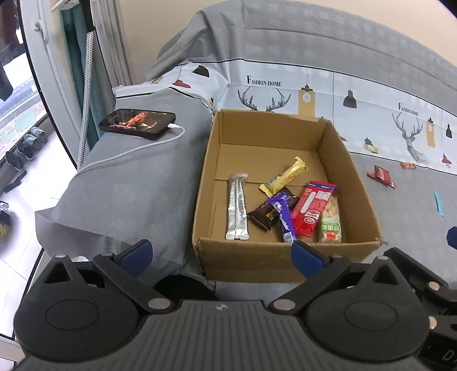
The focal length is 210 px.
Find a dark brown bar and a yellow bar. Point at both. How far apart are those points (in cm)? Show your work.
Dark brown bar: pixel (266, 212), depth ≈ 38.7 cm
Yellow bar: pixel (285, 176), depth ≈ 43.2 cm
Difference in the image plane ≈ 8.7 cm
Depth difference = 43.2 − 38.7 = 4.5 cm
Straight-line distance = √(difference in the image plane² + depth difference²) = √(8.7² + 4.5²) = 9.8 cm
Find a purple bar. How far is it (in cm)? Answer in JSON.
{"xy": [284, 217], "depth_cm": 35.5}
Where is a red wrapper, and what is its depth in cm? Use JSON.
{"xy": [381, 175], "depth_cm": 48.7}
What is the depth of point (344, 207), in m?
0.38
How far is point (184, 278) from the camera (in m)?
0.35
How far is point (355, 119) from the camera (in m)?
0.62
